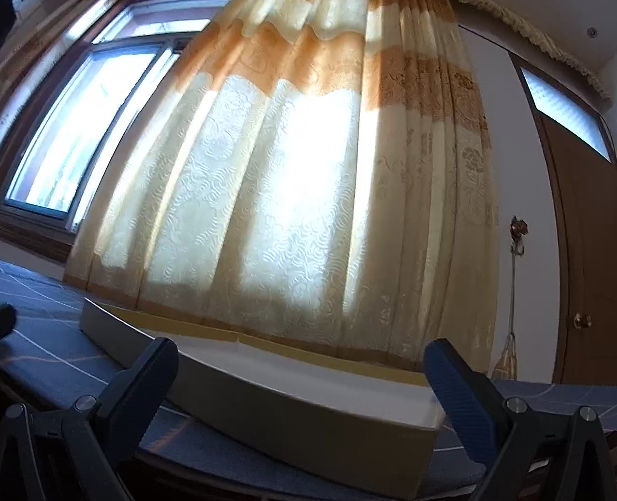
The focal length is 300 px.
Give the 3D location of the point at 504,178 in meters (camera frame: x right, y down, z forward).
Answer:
(0.678, -0.247, 0.843)

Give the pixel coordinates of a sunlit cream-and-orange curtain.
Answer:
(297,187)

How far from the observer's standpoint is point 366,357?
0.65 m

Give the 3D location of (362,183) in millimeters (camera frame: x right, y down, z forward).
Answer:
(135, -168, 729)

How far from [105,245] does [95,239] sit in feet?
0.12

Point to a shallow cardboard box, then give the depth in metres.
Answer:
(297, 424), 0.105 metres

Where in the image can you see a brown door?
(597, 260)

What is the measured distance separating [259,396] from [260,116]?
0.80 metres

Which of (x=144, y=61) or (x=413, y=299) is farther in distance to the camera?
(x=144, y=61)

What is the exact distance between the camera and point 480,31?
1.11 meters

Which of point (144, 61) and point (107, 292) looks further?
point (144, 61)

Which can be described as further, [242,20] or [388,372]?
[242,20]

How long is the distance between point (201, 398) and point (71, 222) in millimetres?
976

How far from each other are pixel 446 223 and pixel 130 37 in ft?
5.36

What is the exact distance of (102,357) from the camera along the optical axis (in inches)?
6.71

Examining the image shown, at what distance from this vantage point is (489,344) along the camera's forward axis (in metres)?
0.67

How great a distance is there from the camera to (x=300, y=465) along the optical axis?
0.10 meters

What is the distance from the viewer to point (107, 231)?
0.66 m

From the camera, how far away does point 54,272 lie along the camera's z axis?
0.64 m

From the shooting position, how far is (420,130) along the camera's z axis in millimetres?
760
